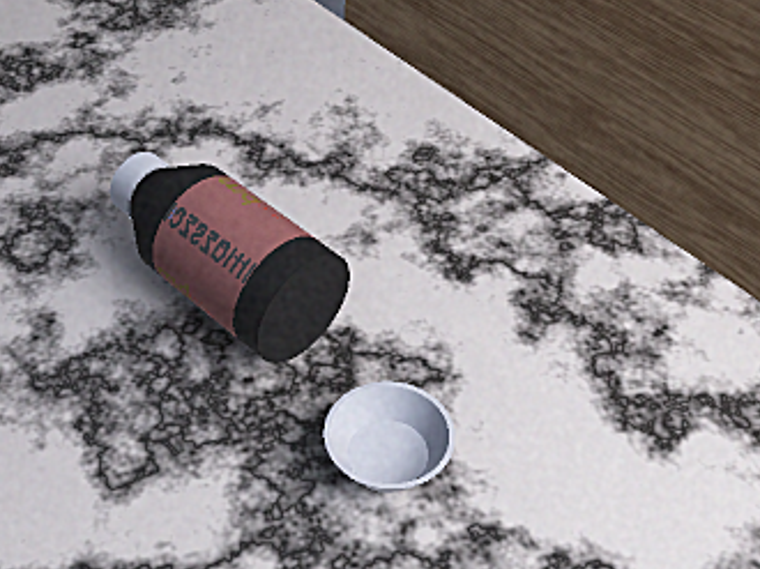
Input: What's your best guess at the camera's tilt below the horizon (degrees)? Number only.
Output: 47
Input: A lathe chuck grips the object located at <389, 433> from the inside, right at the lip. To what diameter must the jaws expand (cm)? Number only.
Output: 5
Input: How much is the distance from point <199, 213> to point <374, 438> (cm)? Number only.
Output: 12
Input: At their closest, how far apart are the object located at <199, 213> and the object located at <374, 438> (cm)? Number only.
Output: 4
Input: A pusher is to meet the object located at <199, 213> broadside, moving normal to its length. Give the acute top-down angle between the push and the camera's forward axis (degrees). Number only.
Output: 43
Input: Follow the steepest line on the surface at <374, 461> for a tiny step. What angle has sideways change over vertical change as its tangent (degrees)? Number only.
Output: 90
